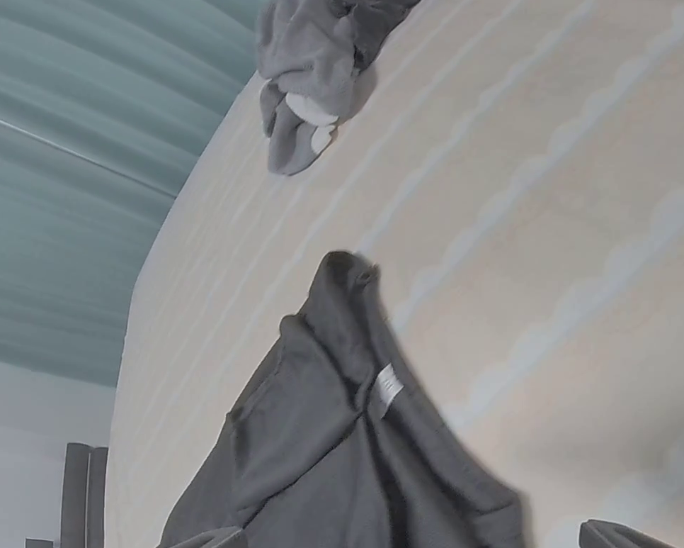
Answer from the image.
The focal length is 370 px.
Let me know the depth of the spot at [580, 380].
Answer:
The depth of the spot at [580, 380] is 121 millimeters.
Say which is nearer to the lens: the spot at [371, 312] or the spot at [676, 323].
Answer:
Weighing the spot at [371, 312] against the spot at [676, 323] for camera distance, the nearer is the spot at [676, 323].
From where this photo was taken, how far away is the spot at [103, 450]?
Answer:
The distance between the lens and the spot at [103, 450] is 2090 millimeters.
